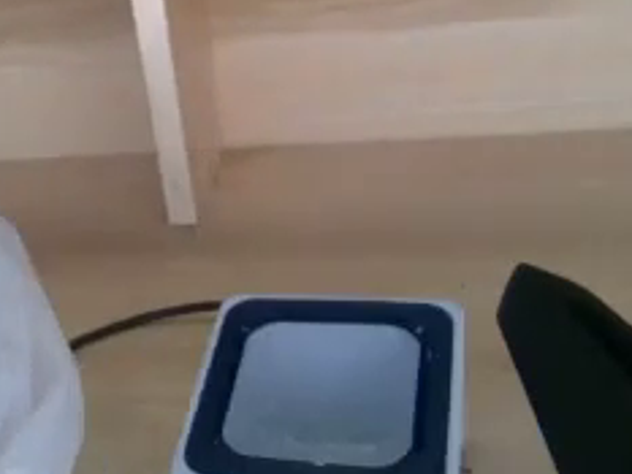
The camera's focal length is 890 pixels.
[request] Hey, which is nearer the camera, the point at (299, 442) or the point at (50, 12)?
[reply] the point at (299, 442)
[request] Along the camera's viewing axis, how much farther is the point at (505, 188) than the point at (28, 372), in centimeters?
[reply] 23.7 centimetres
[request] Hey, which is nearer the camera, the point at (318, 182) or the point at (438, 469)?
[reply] the point at (438, 469)
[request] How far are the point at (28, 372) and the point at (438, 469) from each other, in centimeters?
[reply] 15.3 centimetres
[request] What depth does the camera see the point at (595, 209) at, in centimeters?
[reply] 53.5 centimetres
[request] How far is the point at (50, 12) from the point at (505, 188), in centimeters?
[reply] 31.0 centimetres
